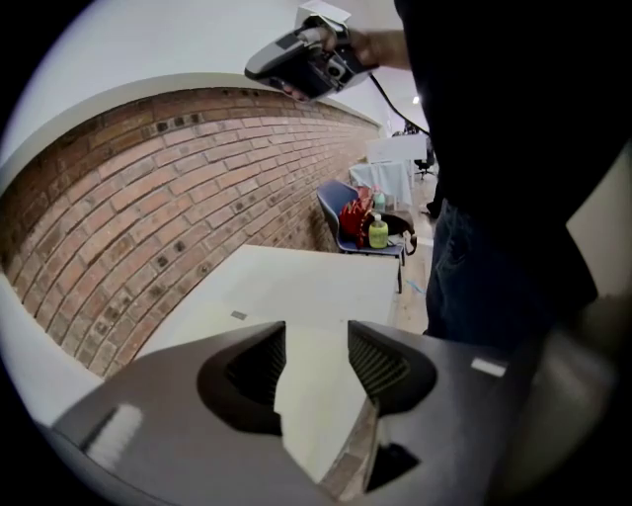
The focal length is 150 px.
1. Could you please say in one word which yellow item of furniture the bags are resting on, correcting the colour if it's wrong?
Blue
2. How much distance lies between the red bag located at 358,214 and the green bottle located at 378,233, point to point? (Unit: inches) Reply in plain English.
Going straight from the red bag located at 358,214 to the green bottle located at 378,233 covers 7 in.
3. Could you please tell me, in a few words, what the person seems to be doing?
Holding up a handheld device
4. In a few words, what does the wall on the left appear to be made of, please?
Reddish-brown bricks
